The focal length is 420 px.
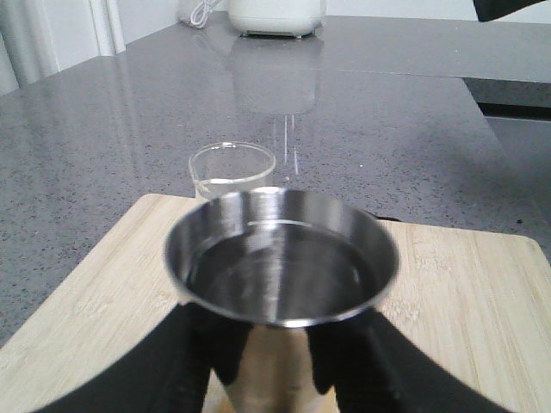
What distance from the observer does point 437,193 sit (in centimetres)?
36.9

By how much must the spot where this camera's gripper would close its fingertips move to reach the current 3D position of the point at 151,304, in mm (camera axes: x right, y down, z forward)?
(-66, 28, 111)

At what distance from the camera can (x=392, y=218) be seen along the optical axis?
0.30 meters

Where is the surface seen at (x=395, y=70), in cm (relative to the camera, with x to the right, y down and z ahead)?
(20.2, -20.1, 72.2)

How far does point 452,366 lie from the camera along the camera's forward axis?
0.647ft

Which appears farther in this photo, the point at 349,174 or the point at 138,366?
the point at 349,174

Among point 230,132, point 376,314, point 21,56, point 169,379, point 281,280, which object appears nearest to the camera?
point 169,379

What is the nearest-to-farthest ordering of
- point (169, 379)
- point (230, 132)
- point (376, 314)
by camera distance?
1. point (169, 379)
2. point (376, 314)
3. point (230, 132)

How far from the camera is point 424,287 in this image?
0.792ft

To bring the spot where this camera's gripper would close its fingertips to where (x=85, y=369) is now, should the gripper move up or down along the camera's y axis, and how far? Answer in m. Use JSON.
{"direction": "down", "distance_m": 0.048}

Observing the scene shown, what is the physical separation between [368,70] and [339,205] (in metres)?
0.67

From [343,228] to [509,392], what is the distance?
143 millimetres

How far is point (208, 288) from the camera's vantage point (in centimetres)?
10.5

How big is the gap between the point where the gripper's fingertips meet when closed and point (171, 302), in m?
0.13

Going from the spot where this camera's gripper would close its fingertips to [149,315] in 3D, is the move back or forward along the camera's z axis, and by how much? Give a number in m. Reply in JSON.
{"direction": "forward", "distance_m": 0.105}

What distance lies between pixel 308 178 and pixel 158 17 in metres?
0.76

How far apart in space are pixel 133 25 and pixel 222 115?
490mm

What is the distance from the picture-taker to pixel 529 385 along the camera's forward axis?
0.619 ft

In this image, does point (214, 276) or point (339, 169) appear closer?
point (214, 276)

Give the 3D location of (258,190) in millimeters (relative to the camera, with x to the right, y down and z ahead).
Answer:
(-4, 0, 107)

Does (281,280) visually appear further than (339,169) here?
No

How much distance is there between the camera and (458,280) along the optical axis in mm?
247

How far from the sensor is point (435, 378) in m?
0.07

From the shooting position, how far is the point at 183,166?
1.334ft

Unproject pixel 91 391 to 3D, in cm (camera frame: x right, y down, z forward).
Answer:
(-2.8, 3.1, 6.5)

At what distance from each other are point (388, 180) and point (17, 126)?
0.41 m

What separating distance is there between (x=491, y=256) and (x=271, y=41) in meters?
0.75
